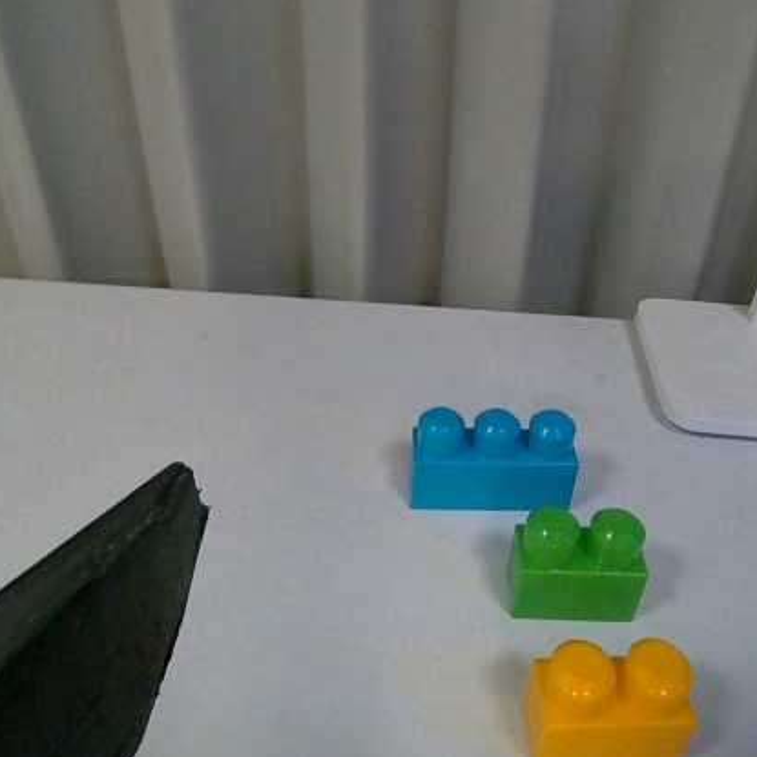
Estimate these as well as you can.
- the orange-yellow two-stud plastic brick at column 599, row 710 left-right relation to gripper: Right.
- claw alignment to the green plastic brick at column 570, row 571: Right: 6.0 centimetres, then down: 20.2 centimetres.
- wrist image vertical delta from the tool axis to the orange-yellow two-stud plastic brick at column 599, row 710: Down: 19.8 centimetres.
- forward distance from fingertips along the tool axis to the green plastic brick at column 570, row 571: 17.5 centimetres.
